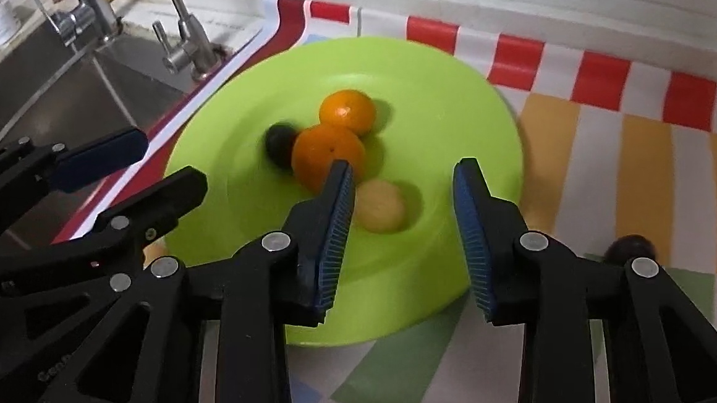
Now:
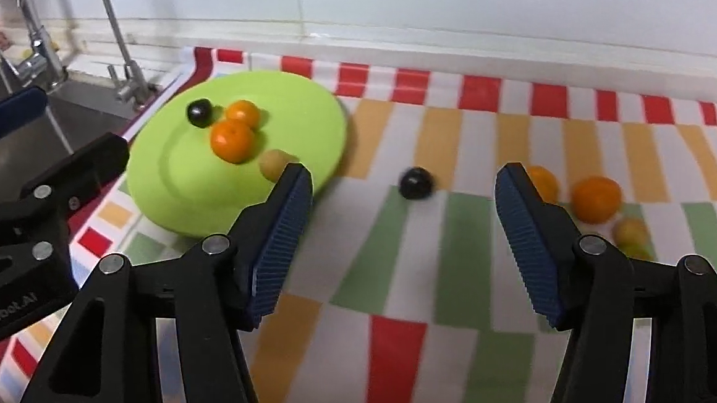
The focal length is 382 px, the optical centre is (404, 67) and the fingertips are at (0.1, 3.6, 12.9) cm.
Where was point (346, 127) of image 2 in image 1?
[518, 139]
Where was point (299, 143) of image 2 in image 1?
[438, 159]
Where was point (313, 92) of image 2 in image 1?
[457, 76]
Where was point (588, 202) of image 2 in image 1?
out of view
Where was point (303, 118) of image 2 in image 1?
[444, 120]
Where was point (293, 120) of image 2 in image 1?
[429, 122]
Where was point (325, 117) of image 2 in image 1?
[478, 120]
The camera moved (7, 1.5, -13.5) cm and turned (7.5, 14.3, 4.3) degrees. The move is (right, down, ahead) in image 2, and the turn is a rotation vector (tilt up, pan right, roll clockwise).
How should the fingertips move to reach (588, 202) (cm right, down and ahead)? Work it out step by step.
Match in image 1: out of view, so can't triangulate
Depth by eye ≈ 24.9 cm
Right of the camera ≈ 13.8 cm
Down from the camera ≈ 10.1 cm
From the fingertips = (right, down, depth) - fingertips = (13.8, 10.1, 24.9) - (0.1, 3.6, 12.9) = (13.7, 6.5, 12.0) cm
Between the fingers? no
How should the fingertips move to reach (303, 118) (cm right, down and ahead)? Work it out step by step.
Match in image 1: (444, 120)
Lens distortion: small
Without the rotation = (444, 120) rotated by (-7.5, -14.3, -4.3) degrees = (354, 173)
Disparity in y = 173 - 118 = 55 px
Pixels from centre = 173 - 67 = 106 px
Depth = (focal length * move down - pixels from centre * move ahead) / disparity = (382 * 1.5 - 106 * (-13.5)) / 55 = (573 - (-1431)) / 55 = 2004 / 55 = 36.4 cm
Right of the camera ≈ -9.9 cm
Down from the camera ≈ 5.1 cm
From the fingertips = (right, down, depth) - fingertips = (-9.9, 5.1, 36.4) - (0.1, 3.6, 12.9) = (-10.0, 1.5, 23.5) cm
Between the fingers? no
